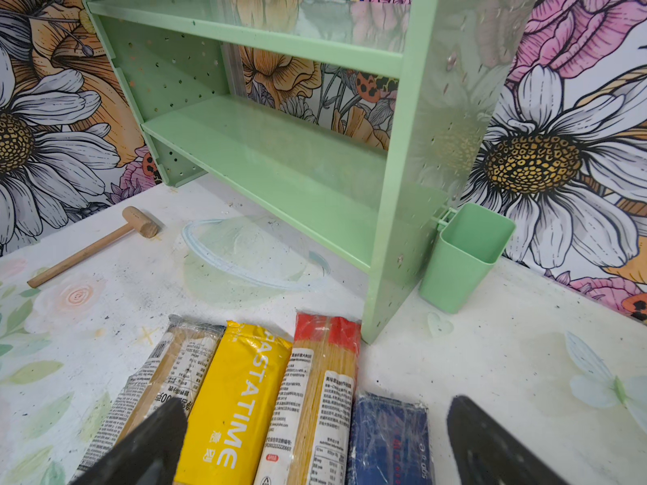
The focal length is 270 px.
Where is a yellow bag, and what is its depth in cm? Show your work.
Position in the image: (231, 411)
Endpoints: (197, 398), (270, 420)
Size in pixels = √((270 - 197)² + (420 - 398)²) = 76 px
Physical size ≈ 7.7 cm
Distance from the camera = focal length × physical size / size in pixels = 270 × 7.7 / 76 = 27.4 cm
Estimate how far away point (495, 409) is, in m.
0.285
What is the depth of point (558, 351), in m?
0.326
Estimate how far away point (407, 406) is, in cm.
25.7
